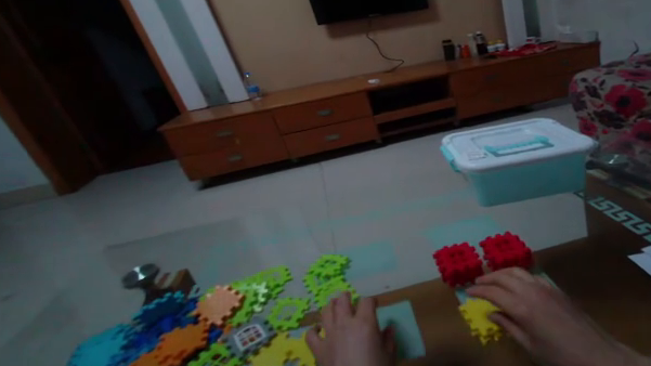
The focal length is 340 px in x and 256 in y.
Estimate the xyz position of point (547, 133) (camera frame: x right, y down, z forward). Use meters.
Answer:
(0.421, -0.112, 0.593)

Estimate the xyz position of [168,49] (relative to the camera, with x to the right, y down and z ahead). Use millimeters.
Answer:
(-907, -1006, 1954)

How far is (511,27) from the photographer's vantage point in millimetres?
1994

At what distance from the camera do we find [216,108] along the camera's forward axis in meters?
2.321

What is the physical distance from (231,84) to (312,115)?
0.681 metres

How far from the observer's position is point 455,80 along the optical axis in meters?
1.783

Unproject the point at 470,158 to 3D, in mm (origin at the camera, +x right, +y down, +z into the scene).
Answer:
(254, -52, 586)

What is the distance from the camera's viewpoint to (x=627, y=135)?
0.964 m

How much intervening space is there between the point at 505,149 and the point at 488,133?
96mm

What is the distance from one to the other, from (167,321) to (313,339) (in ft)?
0.855

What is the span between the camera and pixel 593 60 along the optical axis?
1.845m

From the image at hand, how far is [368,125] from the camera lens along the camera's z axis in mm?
1945

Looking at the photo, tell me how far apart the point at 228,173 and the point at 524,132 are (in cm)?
175.9

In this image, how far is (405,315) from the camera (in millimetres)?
506

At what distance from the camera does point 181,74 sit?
2.068 meters

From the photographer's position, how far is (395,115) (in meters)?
1.920
